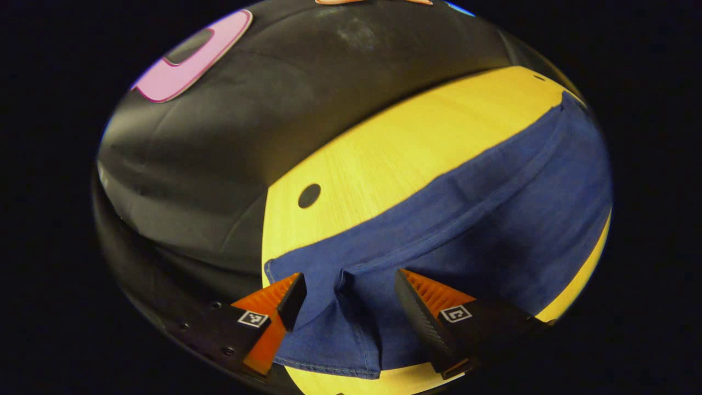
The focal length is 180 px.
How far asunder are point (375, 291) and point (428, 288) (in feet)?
0.24

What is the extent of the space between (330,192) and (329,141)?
6.51 inches

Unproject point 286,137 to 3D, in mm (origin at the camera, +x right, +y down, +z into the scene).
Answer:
(-133, -149, 325)

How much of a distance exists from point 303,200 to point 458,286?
0.28 metres

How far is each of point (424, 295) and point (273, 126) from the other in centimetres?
37.0

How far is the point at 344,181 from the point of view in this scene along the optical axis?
275mm

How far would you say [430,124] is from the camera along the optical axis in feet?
0.79

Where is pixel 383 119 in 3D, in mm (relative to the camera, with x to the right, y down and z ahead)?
(65, -183, 310)

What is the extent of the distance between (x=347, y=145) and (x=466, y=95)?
27.9 cm

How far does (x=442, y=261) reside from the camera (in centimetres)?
13.4

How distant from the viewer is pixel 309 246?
0.783 ft

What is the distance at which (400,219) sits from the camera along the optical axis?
0.613ft

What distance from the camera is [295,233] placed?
27.5 centimetres

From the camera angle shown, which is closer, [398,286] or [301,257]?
[398,286]

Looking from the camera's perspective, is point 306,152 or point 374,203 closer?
point 374,203

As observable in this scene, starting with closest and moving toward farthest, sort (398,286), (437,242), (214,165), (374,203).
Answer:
(398,286)
(437,242)
(374,203)
(214,165)

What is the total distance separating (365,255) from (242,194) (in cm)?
38.1

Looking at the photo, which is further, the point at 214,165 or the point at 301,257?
the point at 214,165

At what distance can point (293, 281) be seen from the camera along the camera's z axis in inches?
4.84

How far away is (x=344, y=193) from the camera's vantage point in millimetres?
260

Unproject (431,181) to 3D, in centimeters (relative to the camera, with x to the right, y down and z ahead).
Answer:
(9.4, -2.5, 18.8)

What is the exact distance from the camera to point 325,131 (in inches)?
13.58

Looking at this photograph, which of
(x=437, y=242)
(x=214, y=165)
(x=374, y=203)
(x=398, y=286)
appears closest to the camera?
(x=398, y=286)
